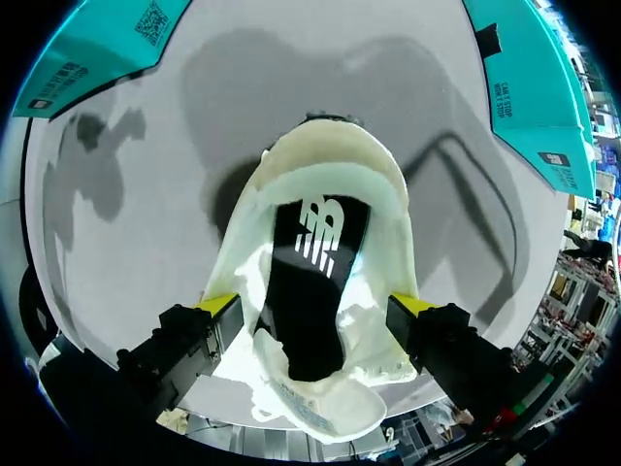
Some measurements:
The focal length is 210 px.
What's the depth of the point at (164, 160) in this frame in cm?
14.6 cm
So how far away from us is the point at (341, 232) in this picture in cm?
13.0 cm
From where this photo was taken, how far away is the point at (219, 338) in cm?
7.3 cm
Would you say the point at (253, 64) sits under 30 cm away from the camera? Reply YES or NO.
YES
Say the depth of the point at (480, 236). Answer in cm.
20.4 cm
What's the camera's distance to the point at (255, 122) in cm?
15.0 cm
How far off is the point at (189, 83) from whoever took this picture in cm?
13.2 cm
